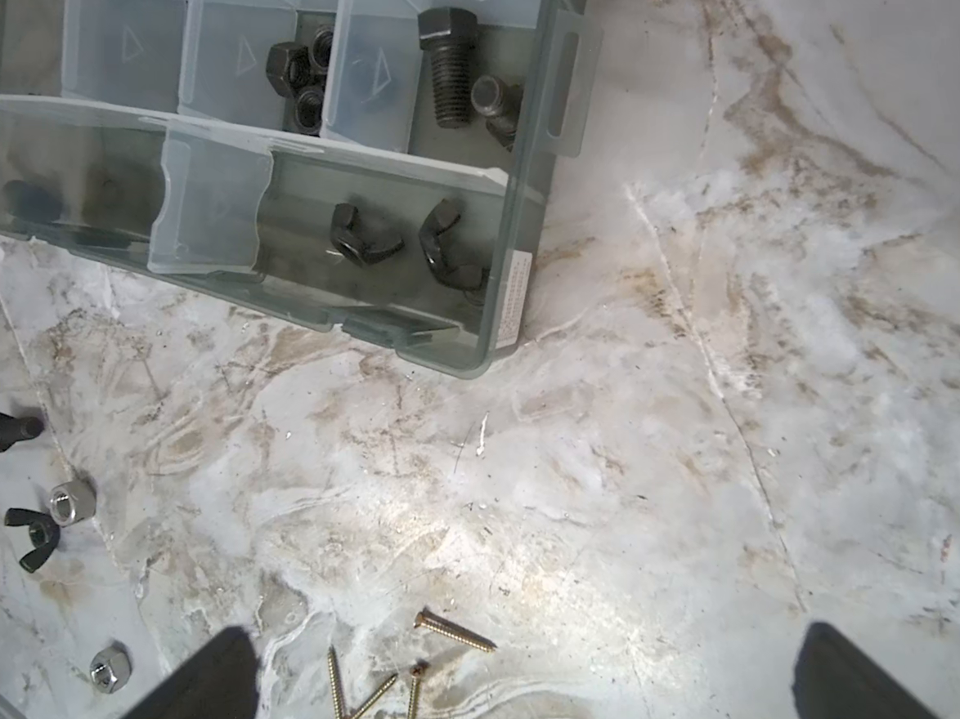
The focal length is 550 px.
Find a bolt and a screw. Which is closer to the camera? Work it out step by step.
Bolt: pixel (449, 26), depth ≈ 21.7 cm
Screw: pixel (427, 618), depth ≈ 26.4 cm
Compare the depths: 21.7 < 26.4
Answer: bolt
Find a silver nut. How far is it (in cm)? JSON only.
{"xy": [73, 499], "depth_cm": 33.1}
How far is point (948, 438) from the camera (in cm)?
18.9
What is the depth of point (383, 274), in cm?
26.1
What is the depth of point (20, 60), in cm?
28.8
